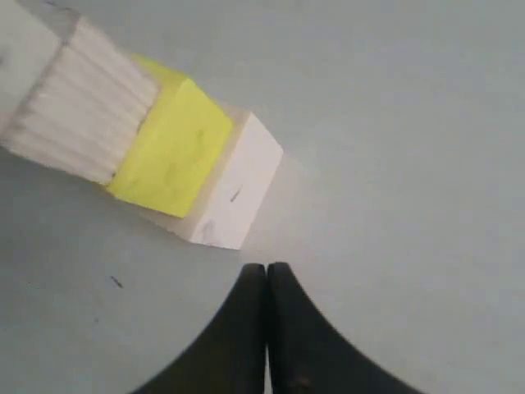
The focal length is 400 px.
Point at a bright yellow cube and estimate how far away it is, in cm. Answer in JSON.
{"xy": [184, 130], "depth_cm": 19.2}
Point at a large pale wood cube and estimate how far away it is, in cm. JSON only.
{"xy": [226, 204], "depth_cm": 24.7}
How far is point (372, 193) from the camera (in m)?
0.28
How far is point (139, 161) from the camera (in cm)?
17.4
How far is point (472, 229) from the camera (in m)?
0.25
